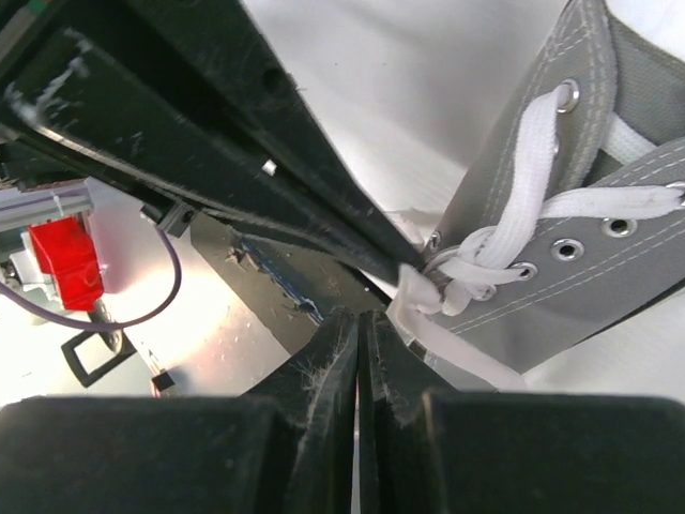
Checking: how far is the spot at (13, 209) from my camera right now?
75.7 cm

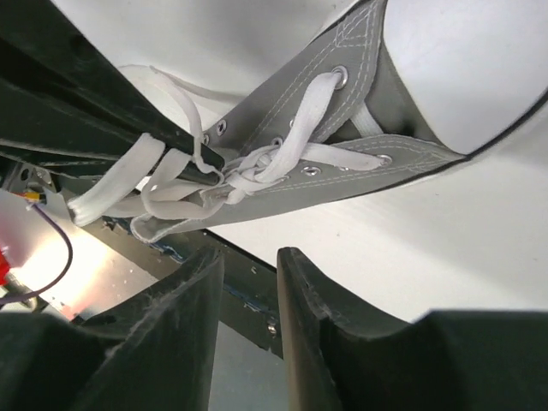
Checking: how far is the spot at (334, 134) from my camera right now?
16.6 cm

